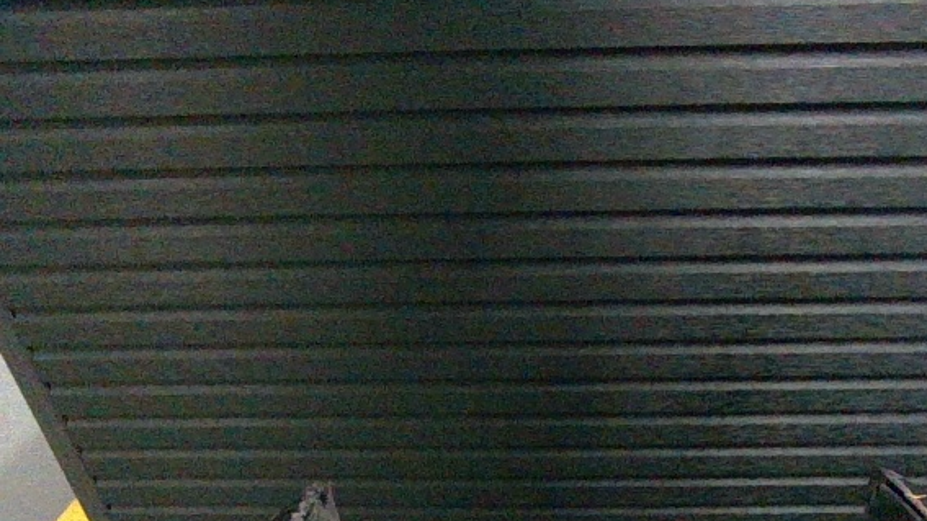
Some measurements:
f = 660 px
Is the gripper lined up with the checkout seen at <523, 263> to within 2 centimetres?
nope
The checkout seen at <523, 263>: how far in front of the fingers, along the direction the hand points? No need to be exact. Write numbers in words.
twenty-one centimetres
